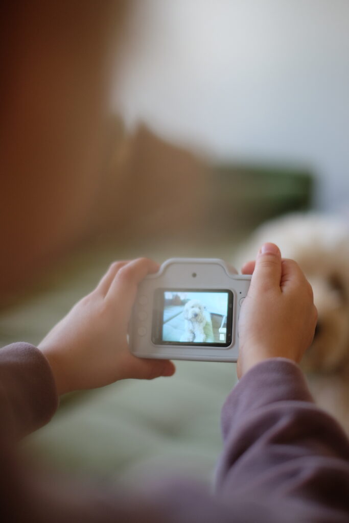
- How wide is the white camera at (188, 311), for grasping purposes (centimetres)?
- around 8.8 centimetres
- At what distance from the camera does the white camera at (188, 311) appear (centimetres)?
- around 46.8 centimetres
